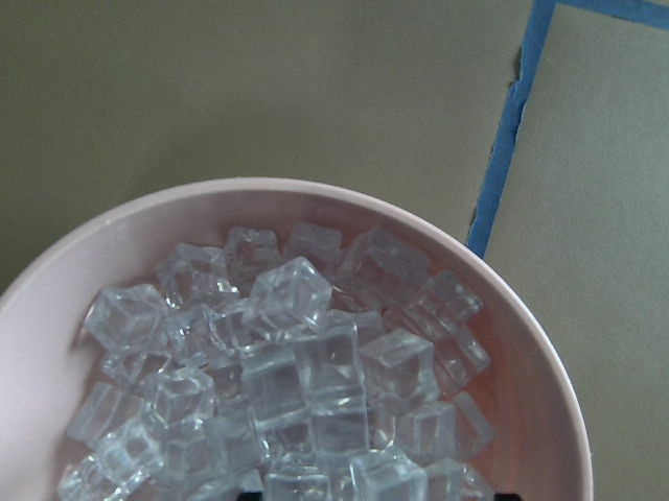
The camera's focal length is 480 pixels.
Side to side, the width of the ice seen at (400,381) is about 25 millimetres.
